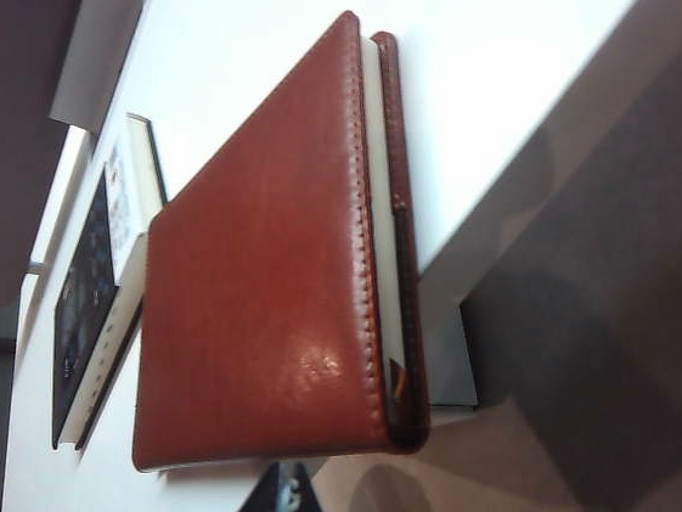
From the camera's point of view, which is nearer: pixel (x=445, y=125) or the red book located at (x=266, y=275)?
Pixel (x=445, y=125) is nearer the lens.
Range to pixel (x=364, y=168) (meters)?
About 0.169 m.
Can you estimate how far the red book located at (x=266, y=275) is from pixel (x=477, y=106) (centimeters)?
Straight line: 9.5 cm.
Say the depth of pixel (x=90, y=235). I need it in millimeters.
Roughly 505 mm.
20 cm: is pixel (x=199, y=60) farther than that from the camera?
Yes
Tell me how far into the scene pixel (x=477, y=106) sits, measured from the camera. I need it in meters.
Somewhere near 0.164 m.
